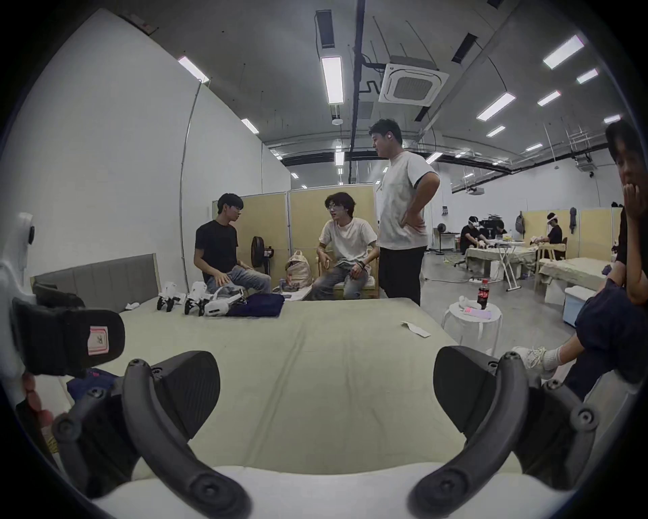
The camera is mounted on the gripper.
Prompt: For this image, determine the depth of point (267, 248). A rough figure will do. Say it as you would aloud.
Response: seven feet

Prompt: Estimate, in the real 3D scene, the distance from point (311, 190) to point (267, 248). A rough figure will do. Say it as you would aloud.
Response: three feet

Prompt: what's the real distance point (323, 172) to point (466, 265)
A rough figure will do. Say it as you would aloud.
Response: eighteen feet

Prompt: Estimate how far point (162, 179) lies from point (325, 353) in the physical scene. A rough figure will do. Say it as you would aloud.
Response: seven feet

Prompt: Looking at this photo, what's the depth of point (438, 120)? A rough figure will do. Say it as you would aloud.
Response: fifteen feet

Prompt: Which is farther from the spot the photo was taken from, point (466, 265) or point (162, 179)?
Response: point (466, 265)

